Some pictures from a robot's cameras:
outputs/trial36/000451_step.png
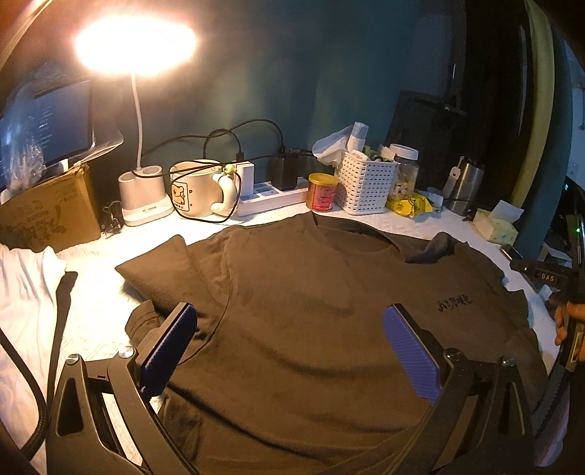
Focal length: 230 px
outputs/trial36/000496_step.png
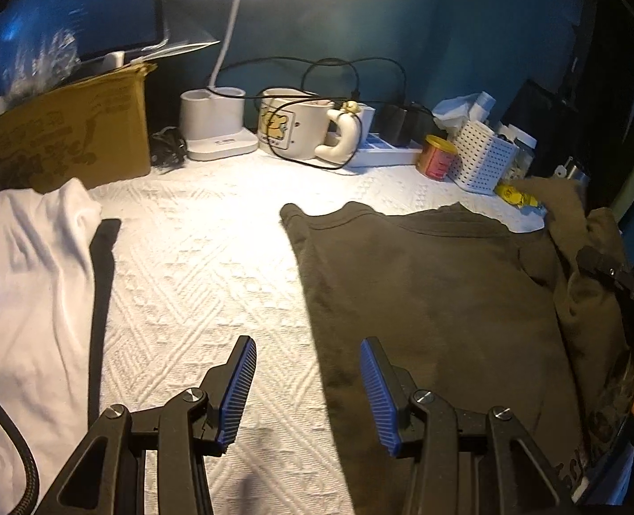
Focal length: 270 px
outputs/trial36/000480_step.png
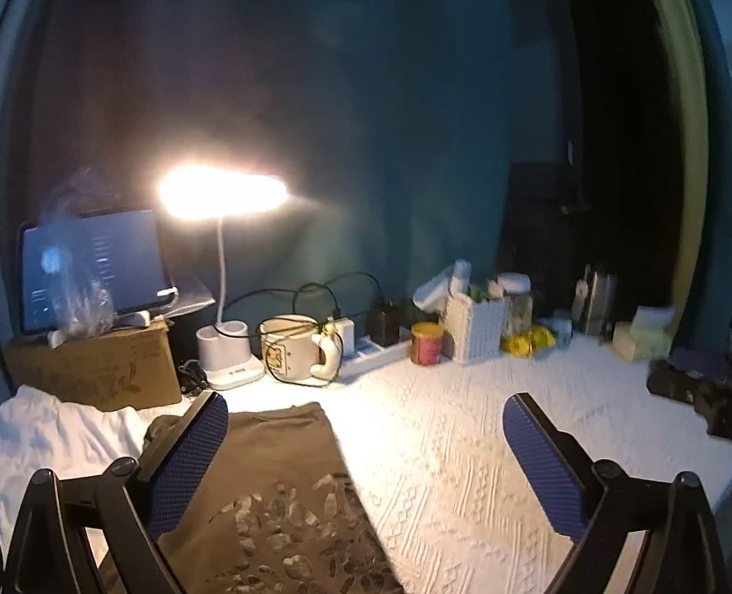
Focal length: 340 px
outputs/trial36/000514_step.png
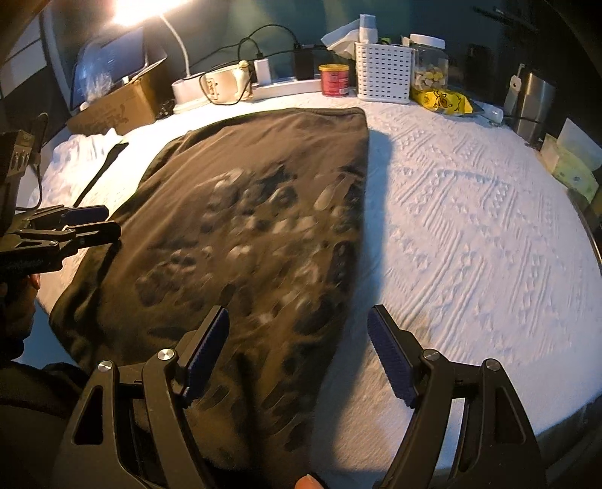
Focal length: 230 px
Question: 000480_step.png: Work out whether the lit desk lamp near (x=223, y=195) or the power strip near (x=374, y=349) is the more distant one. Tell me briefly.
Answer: I'd go with the power strip.

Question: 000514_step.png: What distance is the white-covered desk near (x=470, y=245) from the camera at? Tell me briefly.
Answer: 0.151 meters, roughly.

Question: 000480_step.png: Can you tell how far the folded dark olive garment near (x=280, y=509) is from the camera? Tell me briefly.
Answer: Depth: 0.259 meters.

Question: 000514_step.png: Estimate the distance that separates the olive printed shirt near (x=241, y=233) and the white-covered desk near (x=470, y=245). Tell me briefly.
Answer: approx 0.180 meters

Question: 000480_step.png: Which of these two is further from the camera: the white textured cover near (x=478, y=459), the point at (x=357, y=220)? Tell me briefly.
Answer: I think the point at (x=357, y=220).

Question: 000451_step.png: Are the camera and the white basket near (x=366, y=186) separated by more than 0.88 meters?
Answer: no

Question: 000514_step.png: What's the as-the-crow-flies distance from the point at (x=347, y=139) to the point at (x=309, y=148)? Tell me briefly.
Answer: Around 0.042 meters.

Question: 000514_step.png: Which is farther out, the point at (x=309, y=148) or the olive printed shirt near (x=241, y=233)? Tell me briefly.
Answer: The point at (x=309, y=148) is the more distant one.

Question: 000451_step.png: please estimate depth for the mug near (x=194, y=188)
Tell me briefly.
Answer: 0.330 meters from the camera.

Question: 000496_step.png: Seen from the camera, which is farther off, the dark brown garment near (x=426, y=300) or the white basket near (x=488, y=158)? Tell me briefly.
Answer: The farther one is the white basket.

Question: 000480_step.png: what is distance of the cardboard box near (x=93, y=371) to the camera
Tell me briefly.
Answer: It's 0.324 meters away.

